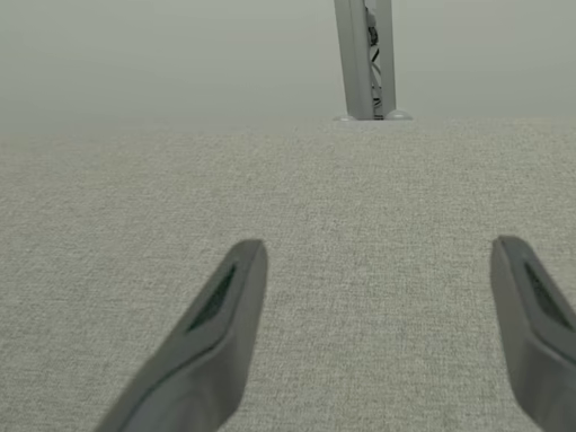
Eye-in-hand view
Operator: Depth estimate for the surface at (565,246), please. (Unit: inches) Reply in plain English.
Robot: In this image, the depth of the surface at (565,246) is roughly 10 in.
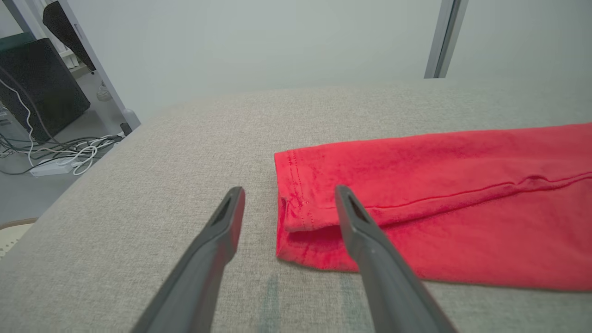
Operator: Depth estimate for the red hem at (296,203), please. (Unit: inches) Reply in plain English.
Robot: In this image, the depth of the red hem at (296,203) is roughly 6 in.
